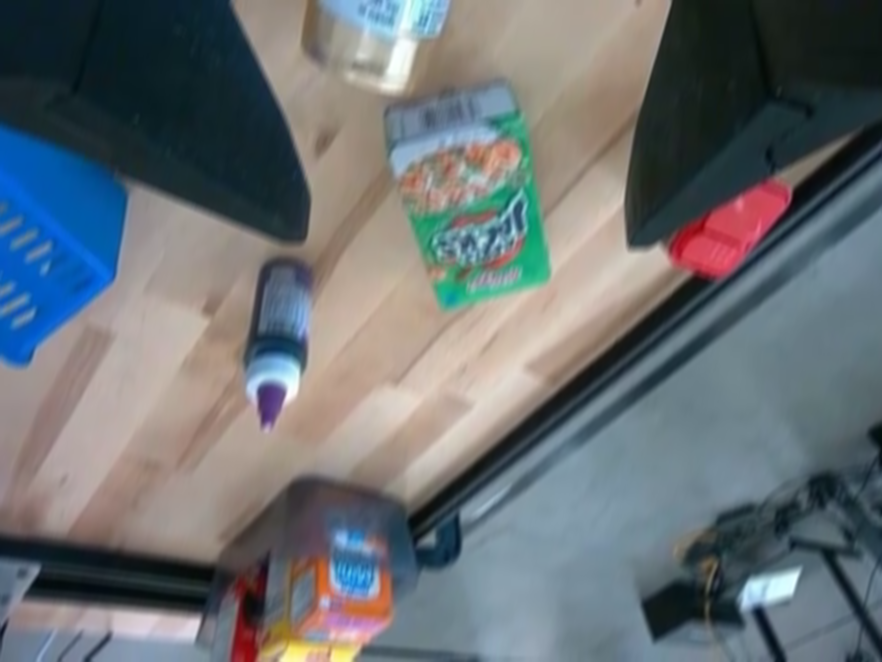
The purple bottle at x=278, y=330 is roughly 3 cm across.
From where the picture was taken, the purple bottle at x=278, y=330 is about 33 cm away.
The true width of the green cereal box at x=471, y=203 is 7 cm.
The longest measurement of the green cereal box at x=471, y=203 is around 12 cm.
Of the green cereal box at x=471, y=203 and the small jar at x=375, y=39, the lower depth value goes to the small jar.
